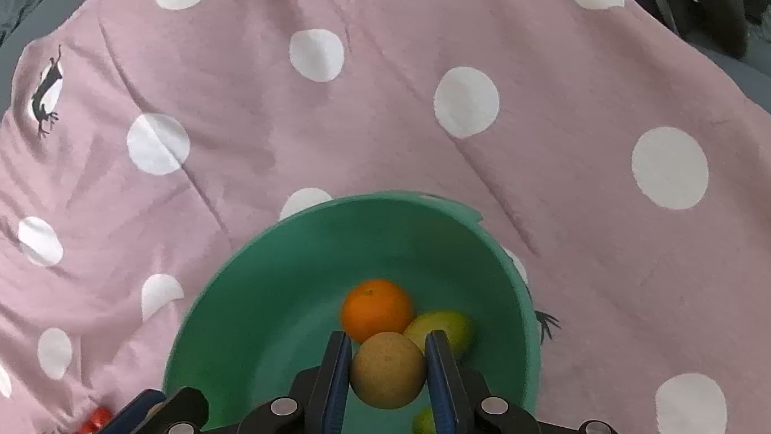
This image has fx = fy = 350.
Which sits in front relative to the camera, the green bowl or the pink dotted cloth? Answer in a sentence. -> The closer one is the green bowl.
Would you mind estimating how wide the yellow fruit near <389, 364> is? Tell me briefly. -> Approximately 2.4 centimetres.
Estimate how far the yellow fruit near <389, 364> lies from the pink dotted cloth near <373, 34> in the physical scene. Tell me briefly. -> About 33.4 centimetres, straight-line.
